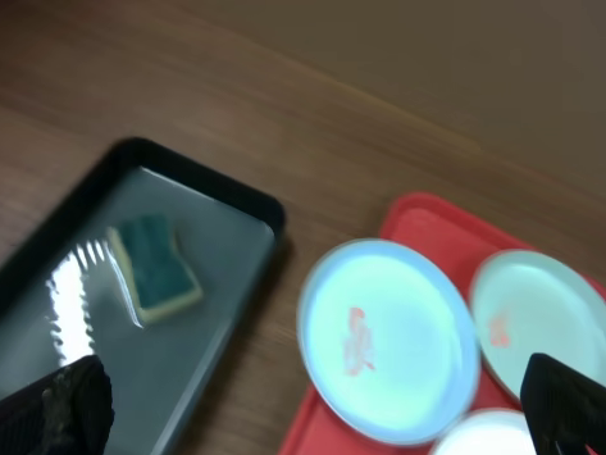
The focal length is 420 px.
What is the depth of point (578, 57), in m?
0.457
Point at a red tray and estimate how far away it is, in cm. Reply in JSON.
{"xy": [425, 224], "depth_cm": 48.9}
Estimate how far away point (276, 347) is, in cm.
37.8
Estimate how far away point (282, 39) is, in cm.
57.2
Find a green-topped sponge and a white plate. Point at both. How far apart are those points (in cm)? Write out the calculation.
Green-topped sponge: pixel (164, 289), depth ≈ 35.2 cm
White plate: pixel (388, 345), depth ≈ 39.1 cm
Offset in the image plane ≈ 20.5 cm
Depth offset = 39.1 - 35.2 = 3.9 cm
Total distance = sqrt(offset in the image plane^2 + depth offset^2) = sqrt(20.5^2 + 3.9^2) = 20.9 cm
